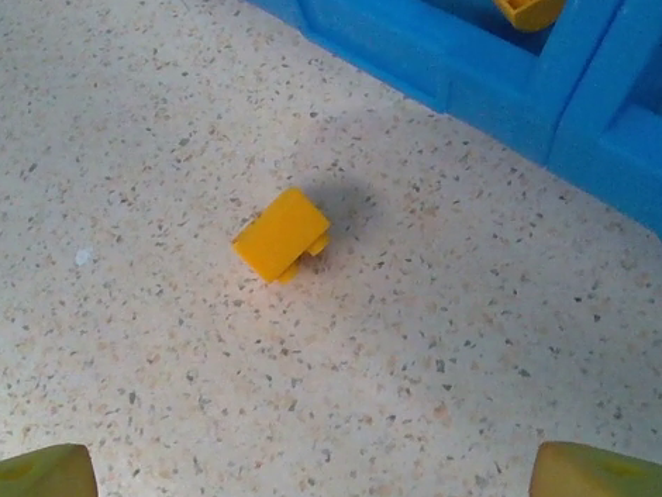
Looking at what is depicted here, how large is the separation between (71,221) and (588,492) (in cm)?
24.6

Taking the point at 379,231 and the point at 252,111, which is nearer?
the point at 379,231

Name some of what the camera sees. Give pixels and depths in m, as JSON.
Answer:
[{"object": "loose yellow brick", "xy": [280, 234], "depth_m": 0.199}]

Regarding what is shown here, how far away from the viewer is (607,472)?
0.079 metres

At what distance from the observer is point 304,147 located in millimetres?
242

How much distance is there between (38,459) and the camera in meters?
0.080

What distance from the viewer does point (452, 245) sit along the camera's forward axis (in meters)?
0.212

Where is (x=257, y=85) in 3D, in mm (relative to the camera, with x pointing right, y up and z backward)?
(-35, 76, -259)

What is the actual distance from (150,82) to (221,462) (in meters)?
0.187

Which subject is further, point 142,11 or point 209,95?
point 142,11

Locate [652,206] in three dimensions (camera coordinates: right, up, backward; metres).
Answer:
(0.093, 0.012, -0.163)

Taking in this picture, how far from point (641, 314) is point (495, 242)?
0.054m

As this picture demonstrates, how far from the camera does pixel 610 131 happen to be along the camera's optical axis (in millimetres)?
153

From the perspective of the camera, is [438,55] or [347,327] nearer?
[438,55]

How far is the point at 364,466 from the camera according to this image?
19.2cm

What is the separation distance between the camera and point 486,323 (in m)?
0.200

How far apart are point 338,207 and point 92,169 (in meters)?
0.127

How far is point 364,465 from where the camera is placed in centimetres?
19.2
